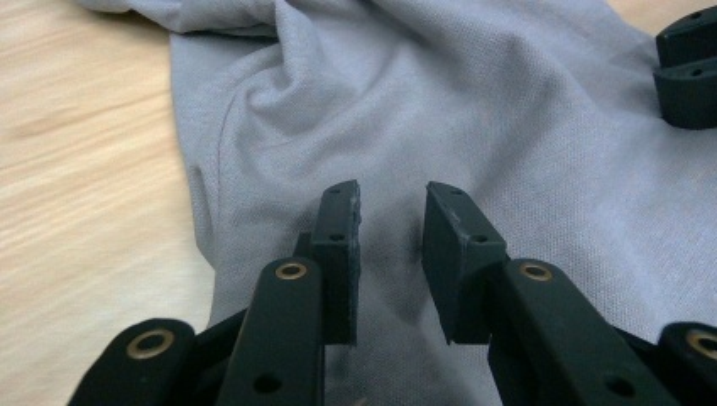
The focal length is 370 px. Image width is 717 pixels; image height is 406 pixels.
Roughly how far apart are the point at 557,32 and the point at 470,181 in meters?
0.09

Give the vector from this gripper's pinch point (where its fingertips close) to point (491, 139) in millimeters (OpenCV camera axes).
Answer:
(33, -28, 3)

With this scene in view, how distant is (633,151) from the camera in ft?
0.38

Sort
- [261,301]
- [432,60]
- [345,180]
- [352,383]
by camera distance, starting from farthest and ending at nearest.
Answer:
1. [432,60]
2. [345,180]
3. [352,383]
4. [261,301]

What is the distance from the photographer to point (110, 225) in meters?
0.11

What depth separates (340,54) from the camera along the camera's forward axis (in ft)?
0.46

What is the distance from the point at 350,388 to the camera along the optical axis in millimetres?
83

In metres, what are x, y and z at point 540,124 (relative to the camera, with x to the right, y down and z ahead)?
(0.055, -0.024, 0.111)

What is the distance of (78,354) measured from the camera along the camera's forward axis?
0.10m

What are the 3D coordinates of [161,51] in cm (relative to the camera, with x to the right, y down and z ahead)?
(-8.1, -6.2, 14.9)

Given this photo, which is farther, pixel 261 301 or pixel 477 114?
pixel 477 114

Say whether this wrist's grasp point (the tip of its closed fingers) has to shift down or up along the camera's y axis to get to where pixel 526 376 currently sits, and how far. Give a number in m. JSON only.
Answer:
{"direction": "down", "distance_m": 0.021}

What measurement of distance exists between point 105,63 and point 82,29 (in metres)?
0.03

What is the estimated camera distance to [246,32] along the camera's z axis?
0.15 m

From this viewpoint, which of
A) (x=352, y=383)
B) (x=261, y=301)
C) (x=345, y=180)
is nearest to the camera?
(x=261, y=301)

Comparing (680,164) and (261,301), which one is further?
(680,164)

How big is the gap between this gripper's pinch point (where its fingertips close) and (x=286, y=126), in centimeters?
4.6

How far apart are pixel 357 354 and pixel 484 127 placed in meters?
0.08

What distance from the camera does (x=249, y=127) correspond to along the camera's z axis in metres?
0.11

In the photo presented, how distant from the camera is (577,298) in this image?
62mm

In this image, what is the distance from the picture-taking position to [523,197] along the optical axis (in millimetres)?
102

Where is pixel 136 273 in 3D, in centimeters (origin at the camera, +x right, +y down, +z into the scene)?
(-6.6, 2.1, 10.8)

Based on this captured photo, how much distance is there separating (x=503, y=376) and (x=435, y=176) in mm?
57

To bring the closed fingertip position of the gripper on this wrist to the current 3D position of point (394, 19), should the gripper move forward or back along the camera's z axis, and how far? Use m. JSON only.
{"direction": "forward", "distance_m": 0.027}

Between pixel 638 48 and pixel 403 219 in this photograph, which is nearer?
pixel 403 219

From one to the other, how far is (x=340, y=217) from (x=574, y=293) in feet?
0.15

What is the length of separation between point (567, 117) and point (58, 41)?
0.639 ft
